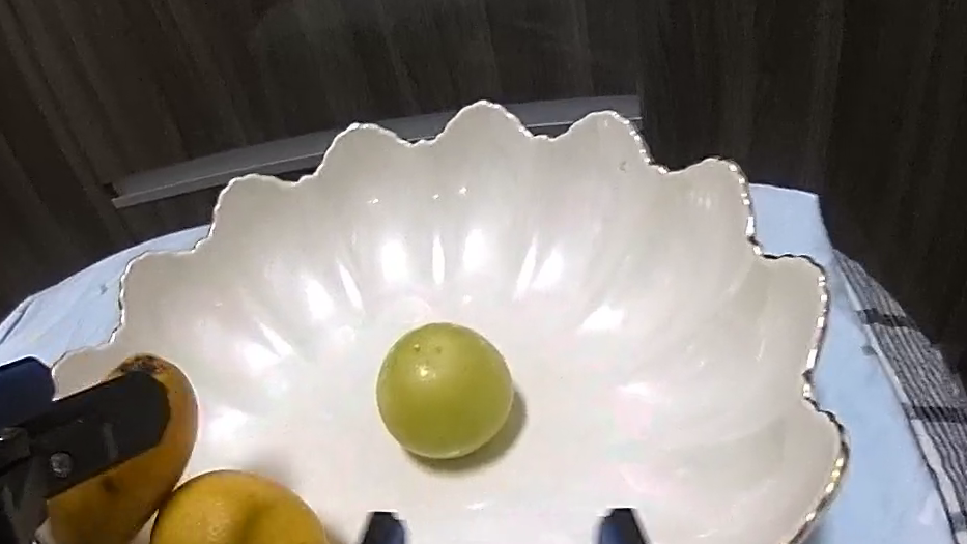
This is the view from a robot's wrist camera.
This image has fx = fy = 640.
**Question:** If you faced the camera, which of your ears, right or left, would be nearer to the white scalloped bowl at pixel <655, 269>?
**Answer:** Left.

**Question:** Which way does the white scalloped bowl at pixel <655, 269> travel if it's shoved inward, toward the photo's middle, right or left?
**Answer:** Left.

